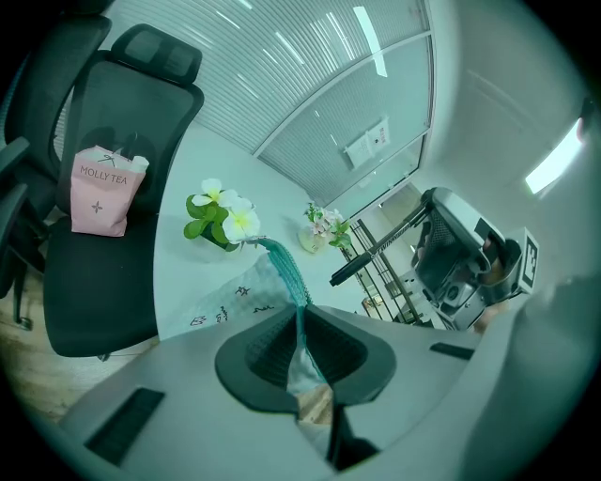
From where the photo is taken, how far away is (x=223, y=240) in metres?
0.178

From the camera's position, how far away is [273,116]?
2.105 ft

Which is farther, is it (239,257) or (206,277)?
(239,257)

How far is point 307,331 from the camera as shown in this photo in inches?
3.79

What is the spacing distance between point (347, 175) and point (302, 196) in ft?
2.117

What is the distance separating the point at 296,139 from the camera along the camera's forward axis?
0.826m

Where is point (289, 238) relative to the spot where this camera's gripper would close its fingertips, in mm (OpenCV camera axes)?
(-41, -54, 437)

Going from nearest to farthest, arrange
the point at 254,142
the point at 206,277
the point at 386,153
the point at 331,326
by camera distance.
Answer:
the point at 331,326
the point at 206,277
the point at 254,142
the point at 386,153

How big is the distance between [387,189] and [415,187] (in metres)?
0.551

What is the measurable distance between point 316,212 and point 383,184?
6.590 feet

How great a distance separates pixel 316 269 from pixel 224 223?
461 millimetres

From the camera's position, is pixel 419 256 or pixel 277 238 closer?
pixel 419 256

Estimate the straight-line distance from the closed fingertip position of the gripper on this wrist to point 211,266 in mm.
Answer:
222

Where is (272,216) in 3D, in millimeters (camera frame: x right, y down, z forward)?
(-98, -85, 544)

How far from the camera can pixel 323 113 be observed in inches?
28.26

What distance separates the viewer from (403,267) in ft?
12.915

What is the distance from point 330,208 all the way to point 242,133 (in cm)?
132.1

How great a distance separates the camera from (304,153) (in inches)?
37.36

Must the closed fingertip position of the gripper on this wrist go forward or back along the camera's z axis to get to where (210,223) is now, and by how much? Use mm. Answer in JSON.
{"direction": "forward", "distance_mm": 81}

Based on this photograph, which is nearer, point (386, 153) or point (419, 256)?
point (419, 256)

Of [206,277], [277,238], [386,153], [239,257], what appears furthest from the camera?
[386,153]

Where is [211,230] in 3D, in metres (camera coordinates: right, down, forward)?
(-0.119, -0.010, 0.178)

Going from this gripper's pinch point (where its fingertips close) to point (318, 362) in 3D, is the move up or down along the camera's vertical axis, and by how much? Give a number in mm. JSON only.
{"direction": "down", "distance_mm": 40}

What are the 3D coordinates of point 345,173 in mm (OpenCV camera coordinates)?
(470, -650, 1311)

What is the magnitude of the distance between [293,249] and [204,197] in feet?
1.266

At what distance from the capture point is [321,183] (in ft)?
4.315

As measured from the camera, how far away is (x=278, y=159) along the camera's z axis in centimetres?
90.6
